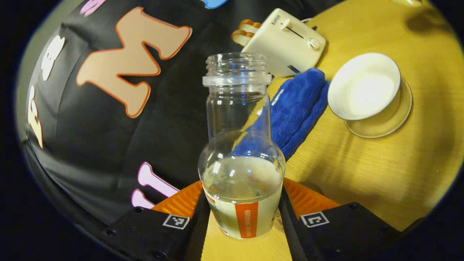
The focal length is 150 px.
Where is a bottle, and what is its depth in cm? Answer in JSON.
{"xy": [240, 158], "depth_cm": 8.5}
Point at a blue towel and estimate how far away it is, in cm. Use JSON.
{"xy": [298, 103], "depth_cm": 25.0}
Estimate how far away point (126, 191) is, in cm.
39.7
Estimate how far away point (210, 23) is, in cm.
43.1
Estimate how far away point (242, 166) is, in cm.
8.4
